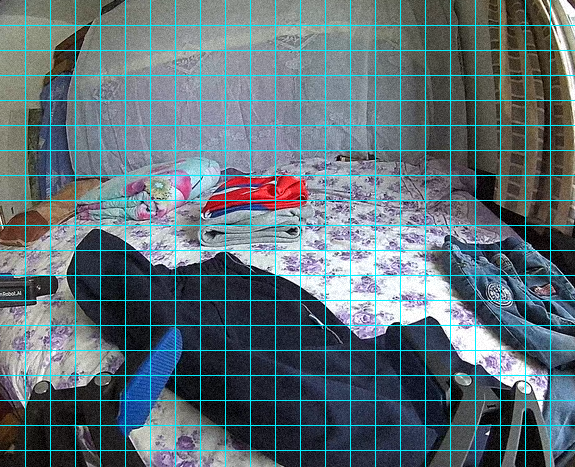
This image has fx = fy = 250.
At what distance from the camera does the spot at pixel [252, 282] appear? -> Around 33.9 cm.
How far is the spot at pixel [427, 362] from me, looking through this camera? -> Around 7.1 cm.
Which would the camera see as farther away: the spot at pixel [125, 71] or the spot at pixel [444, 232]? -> The spot at pixel [125, 71].
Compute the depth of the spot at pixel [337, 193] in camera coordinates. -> Around 77.2 cm.
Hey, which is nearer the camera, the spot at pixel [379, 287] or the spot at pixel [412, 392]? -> The spot at pixel [412, 392].
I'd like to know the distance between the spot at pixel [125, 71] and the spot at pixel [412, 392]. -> Around 134.1 cm.
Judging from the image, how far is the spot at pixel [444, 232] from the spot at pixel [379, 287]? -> Around 34.0 cm.
